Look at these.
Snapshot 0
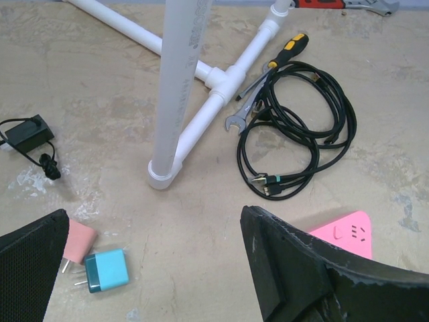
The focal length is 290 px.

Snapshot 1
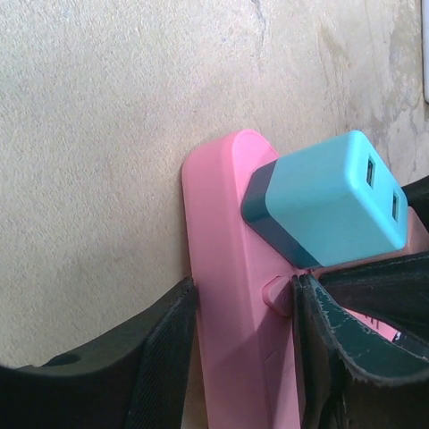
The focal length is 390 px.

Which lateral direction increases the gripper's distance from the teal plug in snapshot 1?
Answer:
left
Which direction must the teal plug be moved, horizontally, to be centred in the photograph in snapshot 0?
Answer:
right
